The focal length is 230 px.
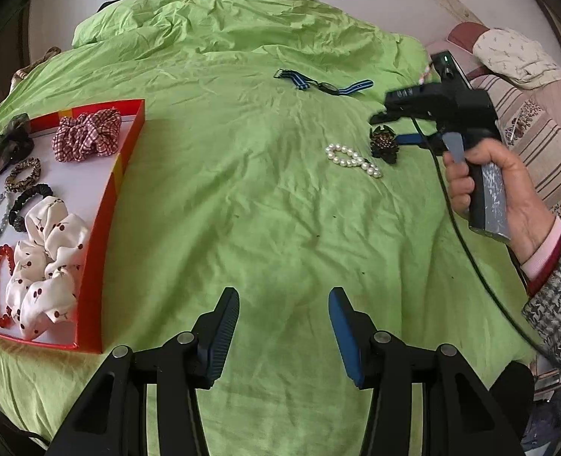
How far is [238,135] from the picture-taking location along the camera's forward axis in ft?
0.81

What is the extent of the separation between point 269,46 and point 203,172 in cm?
42.3

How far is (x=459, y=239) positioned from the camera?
0.814 ft

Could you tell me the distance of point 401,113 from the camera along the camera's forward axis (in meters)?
0.22

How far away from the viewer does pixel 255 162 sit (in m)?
0.23

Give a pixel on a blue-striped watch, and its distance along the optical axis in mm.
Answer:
[324, 85], 417 mm

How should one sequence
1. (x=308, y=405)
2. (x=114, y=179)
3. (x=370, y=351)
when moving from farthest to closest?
(x=114, y=179) → (x=308, y=405) → (x=370, y=351)

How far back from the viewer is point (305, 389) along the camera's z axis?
120 millimetres

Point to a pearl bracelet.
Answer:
(352, 160)

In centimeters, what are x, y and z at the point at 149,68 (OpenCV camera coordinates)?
(-25.7, -31.4, 31.7)

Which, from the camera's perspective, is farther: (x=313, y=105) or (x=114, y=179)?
(x=313, y=105)

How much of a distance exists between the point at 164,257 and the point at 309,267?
0.352 feet

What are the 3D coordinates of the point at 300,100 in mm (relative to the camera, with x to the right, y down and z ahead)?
(32, -211, 340)

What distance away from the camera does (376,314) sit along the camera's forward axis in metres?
0.16

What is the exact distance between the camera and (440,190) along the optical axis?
0.995 ft

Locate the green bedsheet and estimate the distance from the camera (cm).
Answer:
(249, 192), 20.4 cm

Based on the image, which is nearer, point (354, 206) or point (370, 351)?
point (370, 351)

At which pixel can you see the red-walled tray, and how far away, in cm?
[99, 226], 12.2 cm

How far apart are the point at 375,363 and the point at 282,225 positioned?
14.1 centimetres

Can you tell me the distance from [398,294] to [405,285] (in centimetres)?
1.8

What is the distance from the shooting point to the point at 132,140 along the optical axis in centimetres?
18.9
